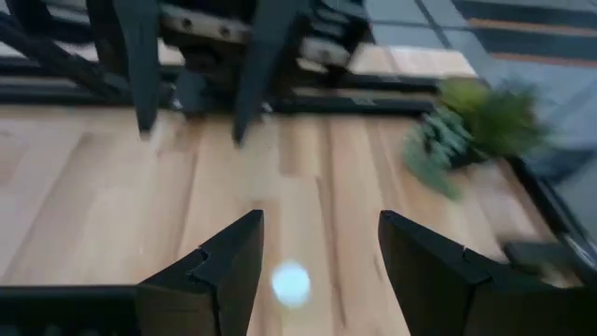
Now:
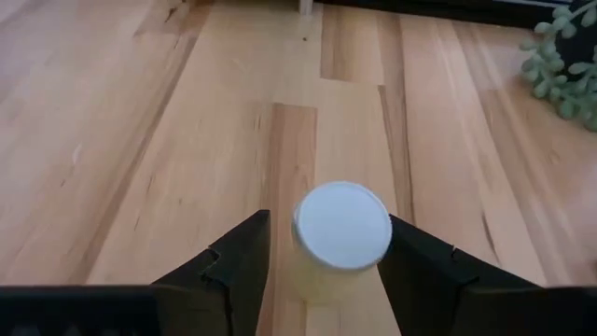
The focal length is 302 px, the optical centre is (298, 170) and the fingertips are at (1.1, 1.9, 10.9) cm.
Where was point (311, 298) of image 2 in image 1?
[284, 316]
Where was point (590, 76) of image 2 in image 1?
[443, 152]
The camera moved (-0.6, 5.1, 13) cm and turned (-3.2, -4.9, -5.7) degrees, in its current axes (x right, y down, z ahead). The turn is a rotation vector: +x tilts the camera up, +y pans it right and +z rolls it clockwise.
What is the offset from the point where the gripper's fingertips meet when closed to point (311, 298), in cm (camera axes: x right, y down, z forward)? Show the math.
In image 1: (284, 316)
Lens distortion: small
With the camera's turn undone = (284, 316) rotated by (3.2, 4.9, 5.7) degrees = (297, 295)
Parallax in x = 297 - 311 = -14 px
Pixels from centre = 297 - 298 = -1 px
Depth = (focal length * move right - pixels from centre * move ahead) / parallax = (302 * (-0.6) - (-1) * 13) / (-14) = (-181.2 - (-13)) / (-14) = -168.2 / (-14) = 12.0 cm
Right of the camera = (x - centre x) * depth / focal length = (311 - 298) * 12.0 / 302 = 0.5 cm
Down from the camera = (y - centre y) * depth / focal length = (298 - 170) * 12.0 / 302 = 5.1 cm
From the fingertips = (right, down, depth) - fingertips = (0.5, 5.1, 12.0) - (1.1, 1.9, 10.9) = (-0.6, 3.2, 1.1) cm
Between the fingers? no
